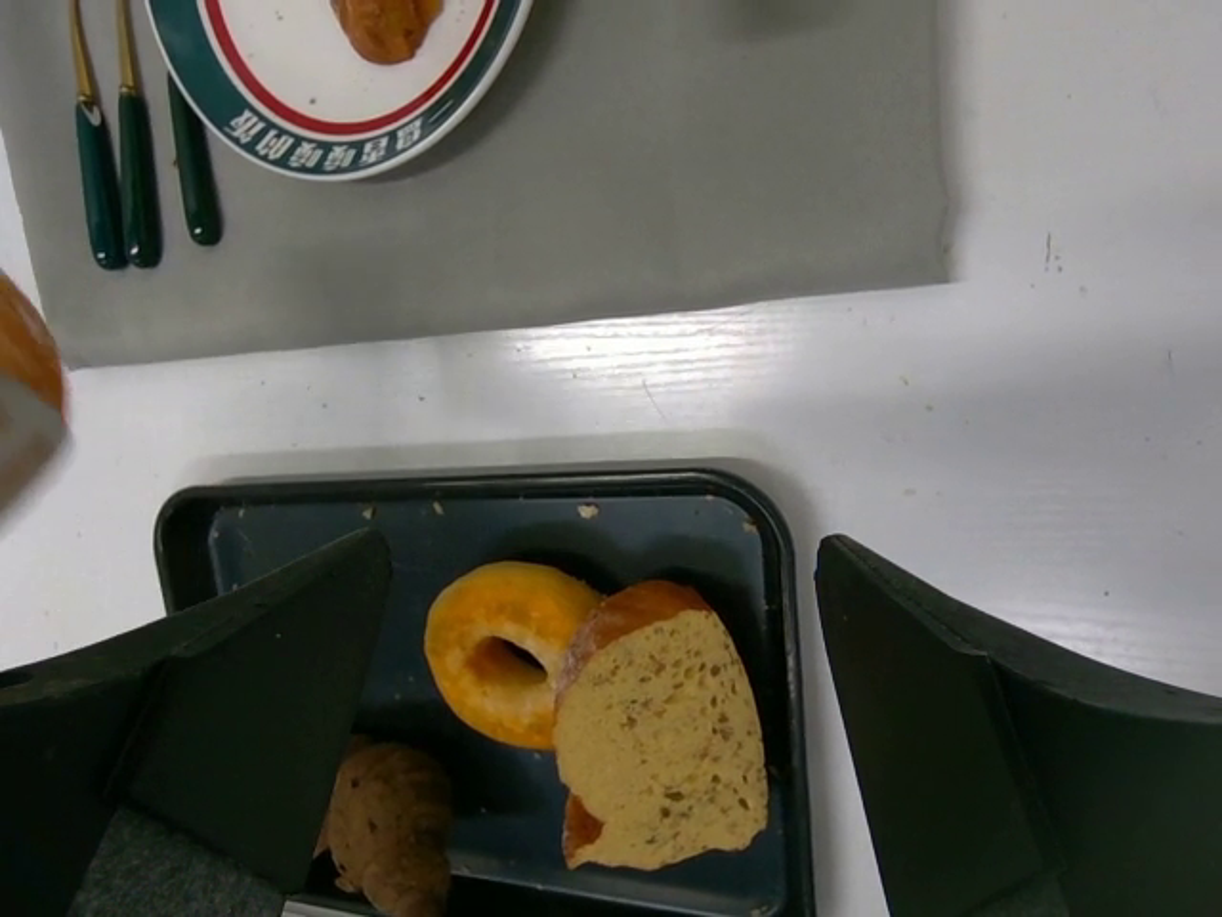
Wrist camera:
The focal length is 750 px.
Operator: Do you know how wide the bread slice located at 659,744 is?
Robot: Somewhere near 8.5 cm.
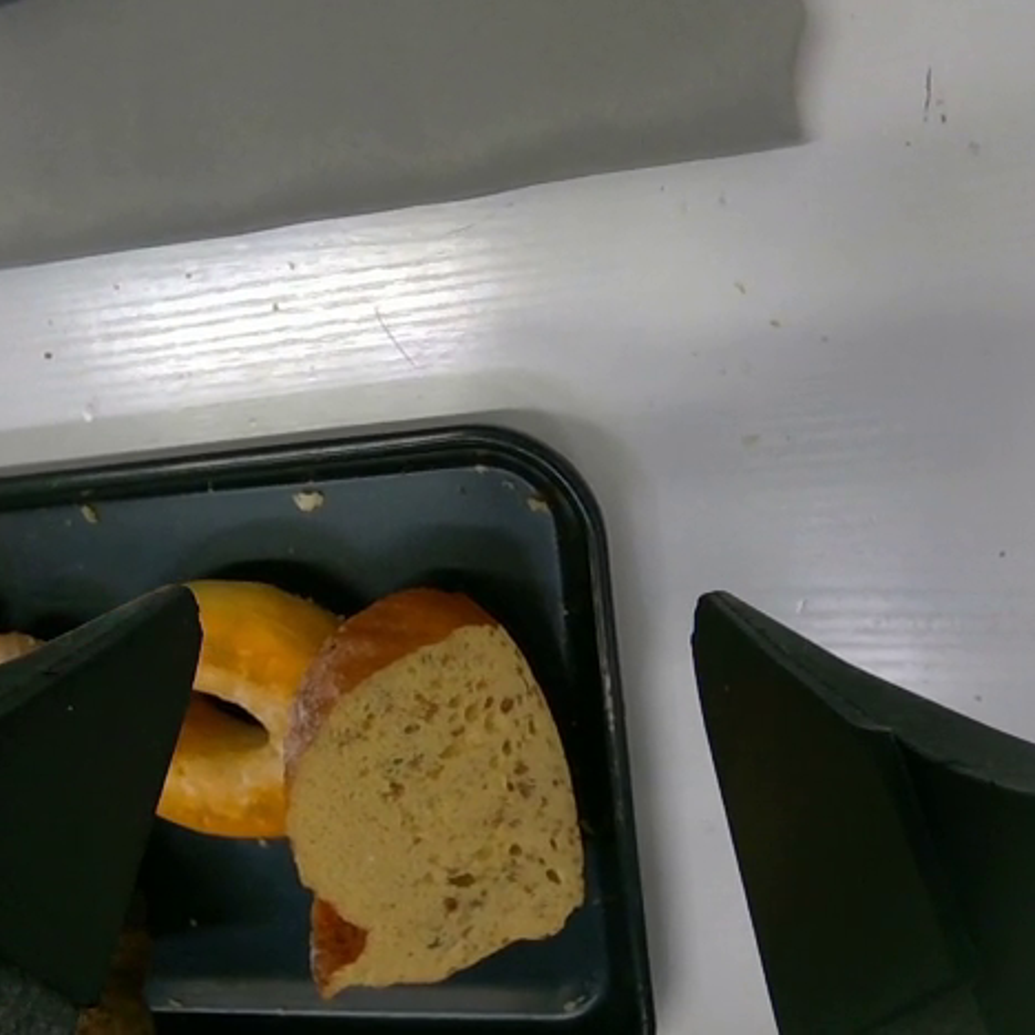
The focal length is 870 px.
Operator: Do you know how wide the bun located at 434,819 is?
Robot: Somewhere near 8.4 cm.
